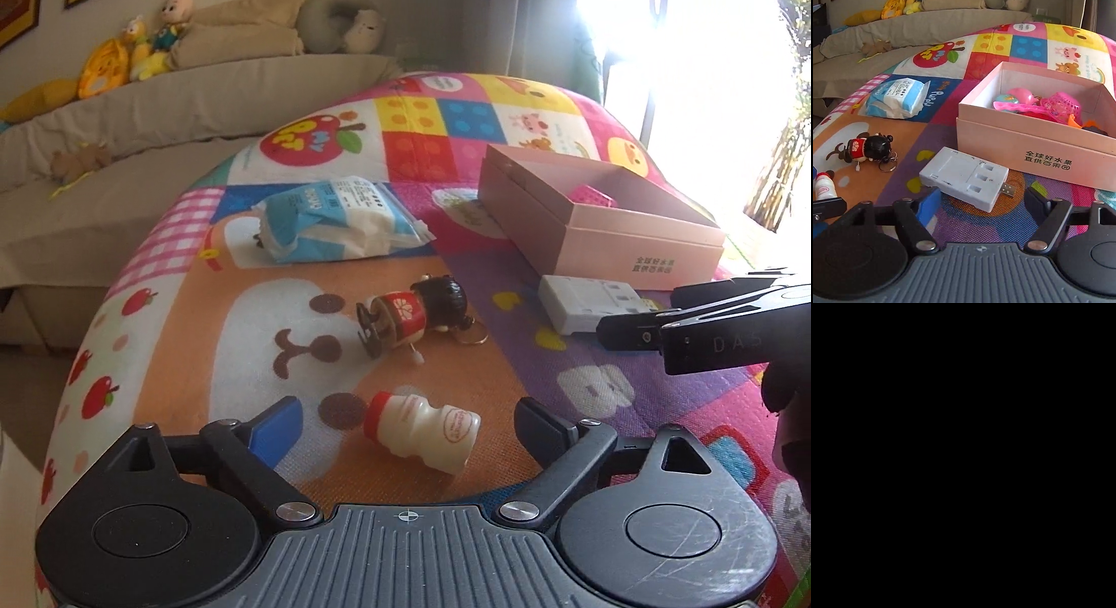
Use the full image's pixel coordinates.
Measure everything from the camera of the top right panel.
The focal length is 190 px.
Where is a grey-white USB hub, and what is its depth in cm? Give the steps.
Pixel: (964, 179)
Edge pixels: (930, 160), (1011, 196)
Size in pixels = √((1011 − 930)² + (196 − 160)²) = 89 px
Actual size ≈ 9.1 cm
Distance from the camera = focal length × actual size ÷ size in pixels = 190 × 9.1 ÷ 89 = 19.4 cm
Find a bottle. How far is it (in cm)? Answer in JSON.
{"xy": [823, 189], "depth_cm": 13.7}
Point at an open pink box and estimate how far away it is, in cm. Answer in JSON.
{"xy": [1043, 146], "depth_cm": 17.9}
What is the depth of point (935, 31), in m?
1.145
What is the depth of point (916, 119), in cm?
29.1
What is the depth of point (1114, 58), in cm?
42.9
